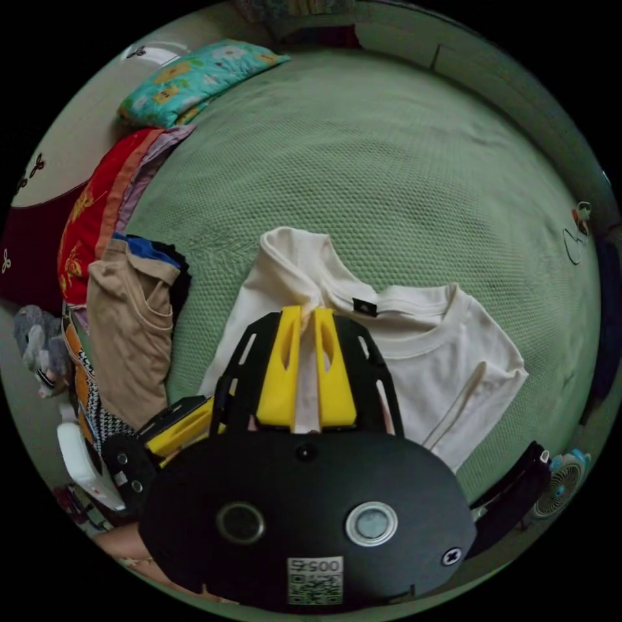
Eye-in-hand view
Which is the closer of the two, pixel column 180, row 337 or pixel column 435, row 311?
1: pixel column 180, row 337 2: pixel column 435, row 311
2
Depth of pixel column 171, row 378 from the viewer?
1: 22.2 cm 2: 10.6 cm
1
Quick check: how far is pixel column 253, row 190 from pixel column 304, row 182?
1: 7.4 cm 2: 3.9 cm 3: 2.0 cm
1
